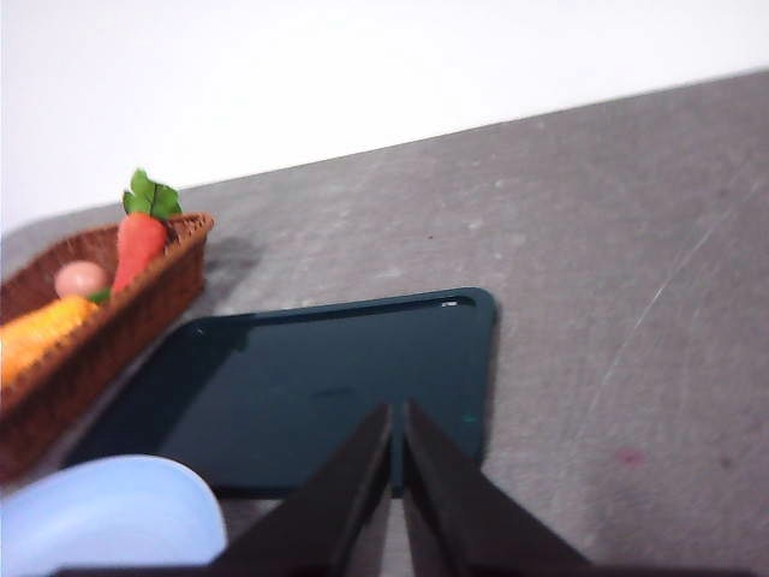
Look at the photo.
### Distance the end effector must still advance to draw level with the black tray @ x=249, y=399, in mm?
Approx. 194 mm.

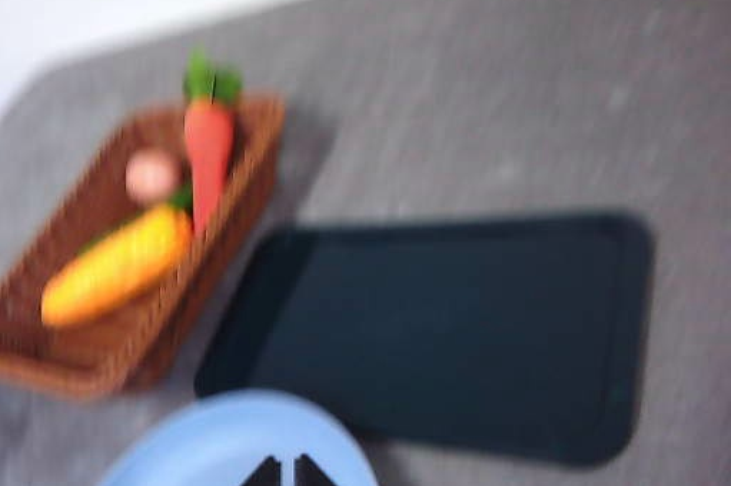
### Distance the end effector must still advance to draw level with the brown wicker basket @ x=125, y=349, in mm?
Approx. 269 mm.

